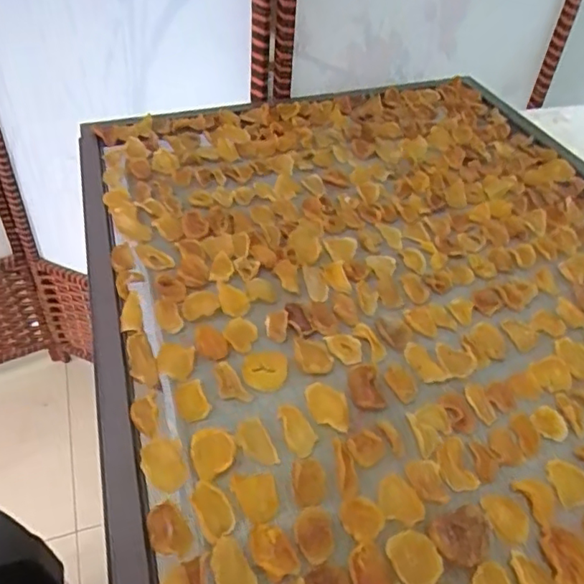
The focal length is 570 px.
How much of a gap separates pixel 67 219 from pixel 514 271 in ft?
2.85

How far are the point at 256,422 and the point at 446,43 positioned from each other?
628mm

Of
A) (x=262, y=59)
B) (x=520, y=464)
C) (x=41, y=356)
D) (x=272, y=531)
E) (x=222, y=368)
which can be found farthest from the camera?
(x=41, y=356)

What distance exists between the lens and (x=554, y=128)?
0.68 m

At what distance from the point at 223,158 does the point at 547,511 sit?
1.407ft

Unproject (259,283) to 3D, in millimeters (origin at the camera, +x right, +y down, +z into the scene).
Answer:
(-26, -7, 444)

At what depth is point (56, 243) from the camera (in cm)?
113.8

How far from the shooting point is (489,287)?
457mm

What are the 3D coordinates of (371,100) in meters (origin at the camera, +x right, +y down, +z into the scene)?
(0.094, -0.226, 0.670)

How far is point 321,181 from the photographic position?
1.834 feet

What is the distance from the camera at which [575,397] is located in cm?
37.9

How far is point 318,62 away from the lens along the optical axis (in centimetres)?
68.2

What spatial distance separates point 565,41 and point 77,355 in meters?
1.13

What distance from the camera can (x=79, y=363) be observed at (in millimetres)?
1295

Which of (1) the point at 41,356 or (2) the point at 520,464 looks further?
(1) the point at 41,356

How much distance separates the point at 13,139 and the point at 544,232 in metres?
0.88

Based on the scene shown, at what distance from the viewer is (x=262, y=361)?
385 millimetres

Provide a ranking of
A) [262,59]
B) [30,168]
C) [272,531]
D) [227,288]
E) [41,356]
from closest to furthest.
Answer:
[272,531], [227,288], [262,59], [30,168], [41,356]

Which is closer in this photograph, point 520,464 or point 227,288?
point 520,464

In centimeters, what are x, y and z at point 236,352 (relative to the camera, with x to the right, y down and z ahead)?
(-3.8, 4.1, 38.8)

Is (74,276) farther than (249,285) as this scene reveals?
Yes

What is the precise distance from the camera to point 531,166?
0.57 meters

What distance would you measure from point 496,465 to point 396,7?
56.4 centimetres
